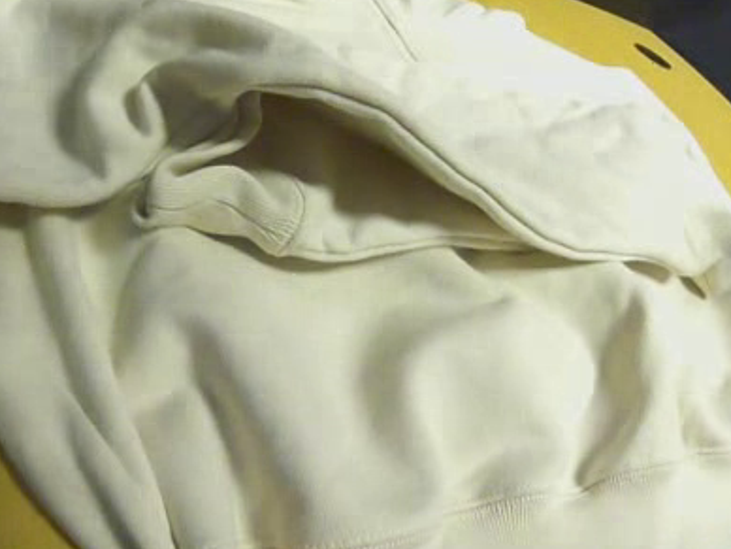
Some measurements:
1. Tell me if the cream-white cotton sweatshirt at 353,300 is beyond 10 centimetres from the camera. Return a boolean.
True
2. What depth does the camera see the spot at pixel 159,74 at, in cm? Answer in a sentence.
In camera coordinates, the spot at pixel 159,74 has a depth of 19.3 centimetres.
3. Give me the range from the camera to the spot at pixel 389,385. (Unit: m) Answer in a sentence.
The distance between the lens and the spot at pixel 389,385 is 0.176 metres.
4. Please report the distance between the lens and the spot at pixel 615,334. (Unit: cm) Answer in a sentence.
From where the picture was taken, the spot at pixel 615,334 is about 22.6 centimetres away.
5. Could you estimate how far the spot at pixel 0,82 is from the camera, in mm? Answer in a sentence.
Seen from the camera, the spot at pixel 0,82 lies at a depth of 209 millimetres.
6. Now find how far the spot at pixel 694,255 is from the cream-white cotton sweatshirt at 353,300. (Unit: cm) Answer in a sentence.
As the crow flies, the cream-white cotton sweatshirt at 353,300 to the spot at pixel 694,255 is 19.4 centimetres.
